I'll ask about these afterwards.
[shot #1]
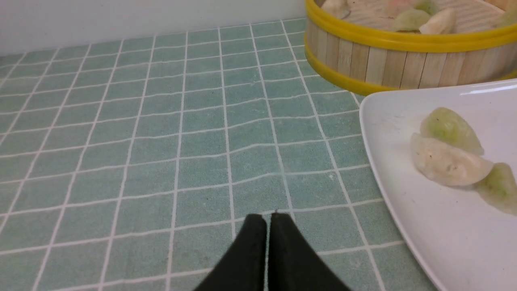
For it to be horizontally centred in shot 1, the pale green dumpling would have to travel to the left.
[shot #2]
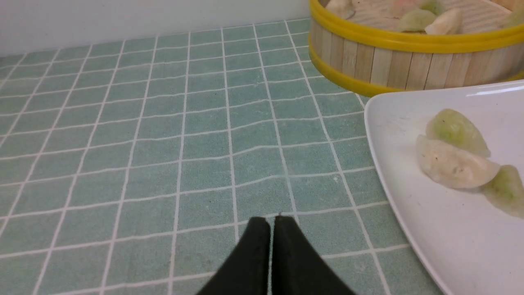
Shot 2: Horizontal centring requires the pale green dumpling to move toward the left.
